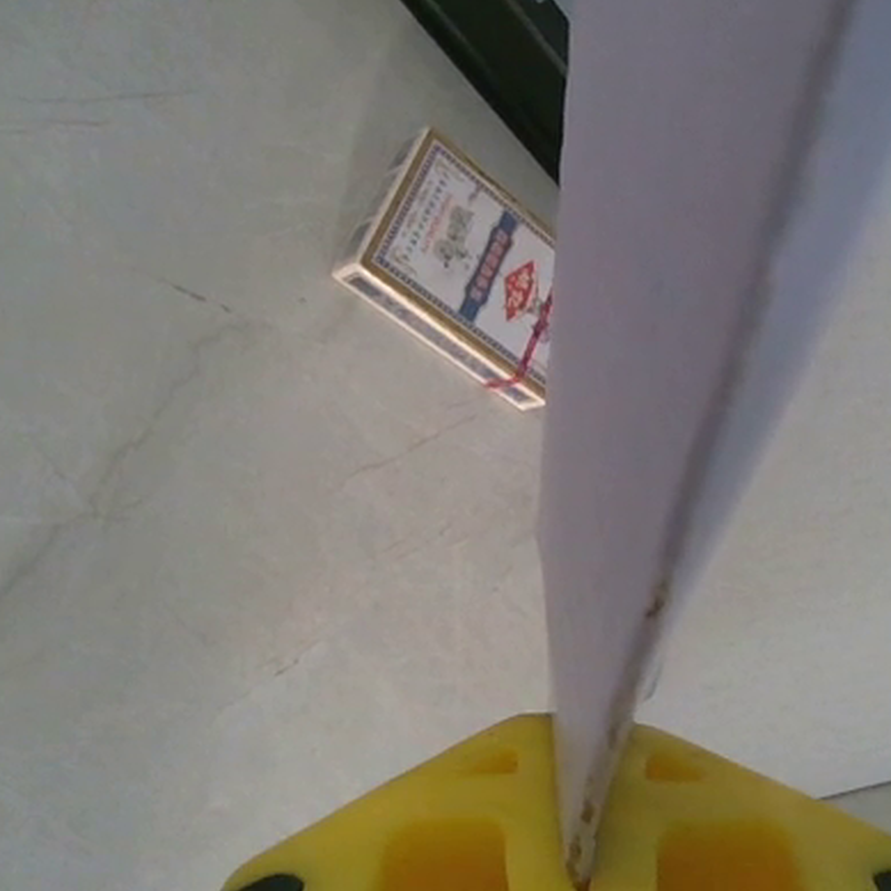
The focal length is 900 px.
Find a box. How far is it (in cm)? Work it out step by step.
Pixel: (450, 259)
Opposite edges: (425, 342), (521, 208)
Apparent size = √((521 - 425)² + (342 - 208)²) = 165 px
True size ≈ 6.1 cm
Distance from the camera = focal length · true size / apparent size = 900 · 6.1 / 165 = 33.3 cm
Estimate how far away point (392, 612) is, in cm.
29.9
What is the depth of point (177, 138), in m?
0.27
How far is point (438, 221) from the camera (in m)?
0.30
